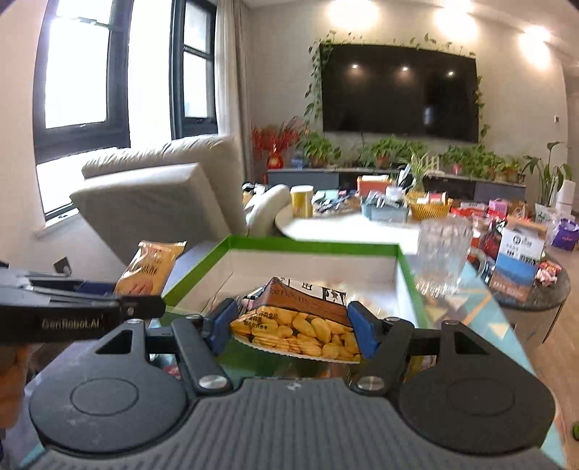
From where the picture was taken, the blue-white carton at (518, 264) is about 22.0 inches away.
Measured point to point, the spot at (277, 113) and the blue-white carton at (518, 264) are 97.1 inches apart.
The distance between the lens and the spot at (109, 115) is 45.3 inches.
For the spot at (330, 51) versus the spot at (192, 148), the deeper object is the spot at (330, 51).
From the viewpoint of this photo, the spot at (400, 177) is 50.0 inches away.
From where the picture was taken, the spot at (173, 295) is about 11.3 inches away.
The scene depth at the spot at (277, 113) is 97.5 inches.
As far as I can tell, the spot at (270, 368) is 9.3 inches from the camera.
